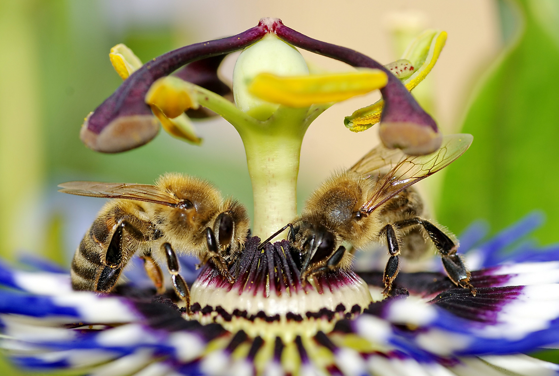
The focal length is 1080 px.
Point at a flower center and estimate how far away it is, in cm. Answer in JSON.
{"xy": [276, 295], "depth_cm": 7.9}
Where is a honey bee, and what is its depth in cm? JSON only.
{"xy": [157, 230], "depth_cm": 8.4}
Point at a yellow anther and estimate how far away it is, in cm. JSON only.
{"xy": [316, 87], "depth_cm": 7.0}
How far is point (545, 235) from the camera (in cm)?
10.7
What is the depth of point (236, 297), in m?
0.08
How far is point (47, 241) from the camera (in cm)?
10.9
